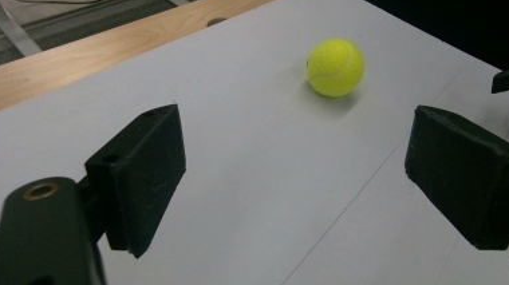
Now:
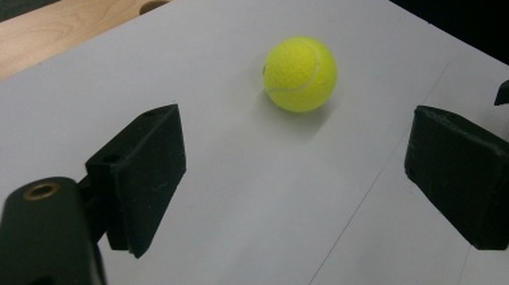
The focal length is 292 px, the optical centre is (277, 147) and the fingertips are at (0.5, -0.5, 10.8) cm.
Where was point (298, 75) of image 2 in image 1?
[335, 64]
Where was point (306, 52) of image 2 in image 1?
[341, 47]
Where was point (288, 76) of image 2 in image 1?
[327, 65]
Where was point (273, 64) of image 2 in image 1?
[316, 56]
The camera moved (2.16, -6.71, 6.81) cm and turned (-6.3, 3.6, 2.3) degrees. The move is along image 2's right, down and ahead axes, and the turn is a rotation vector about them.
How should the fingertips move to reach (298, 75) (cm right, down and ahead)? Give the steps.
Same point in image 1: (335, 64)
Lens distortion: small
With the camera's turn undone = (335, 64) rotated by (6.3, -3.6, -2.3) degrees = (314, 27)
Parallax in y = 27 - 75 = -48 px
Pixels from centre = 27 - 147 = -120 px
Depth = (focal length × move down - pixels from centre × move ahead) / parallax = (292 × (-6.71) - (-120) × 6.81) / (-48) = (-1959.32 - (-817.2)) / (-48) = -1142.12 / (-48) = 23.8 cm
Right of the camera = (x - centre x) × depth / focal length = (298 - 277) × 23.8 / 292 = 1.7 cm
Down from the camera = (y - centre y) × depth / focal length = (75 - 147) × 23.8 / 292 = -5.9 cm
From the fingertips = (right, down, depth) - fingertips = (1.7, -5.9, 23.8) - (0.5, -0.5, 10.8) = (1.2, -5.4, 13.0) cm
If I closed now, would that point be between the fingertips? no
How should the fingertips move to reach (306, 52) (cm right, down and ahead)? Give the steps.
Same point in image 1: (341, 47)
Lens distortion: small
With the camera's turn undone = (341, 47) rotated by (6.3, -3.6, -2.3) degrees = (320, 9)
Parallax in y = 9 - 52 = -43 px
Pixels from centre = 9 - 147 = -138 px
Depth = (focal length × move down - pixels from centre × move ahead) / parallax = (292 × (-6.71) - (-138) × 6.81) / (-43) = (-1959.32 - (-939.78)) / (-43) = -1019.54 / (-43) = 23.7 cm
Right of the camera = (x - centre x) × depth / focal length = (306 - 277) × 23.7 / 292 = 2.4 cm
Down from the camera = (y - centre y) × depth / focal length = (52 - 147) × 23.7 / 292 = -7.7 cm
From the fingertips = (right, down, depth) - fingertips = (2.4, -7.7, 23.7) - (0.5, -0.5, 10.8) = (1.9, -7.2, 12.9) cm
If I closed now, would that point be between the fingertips? no
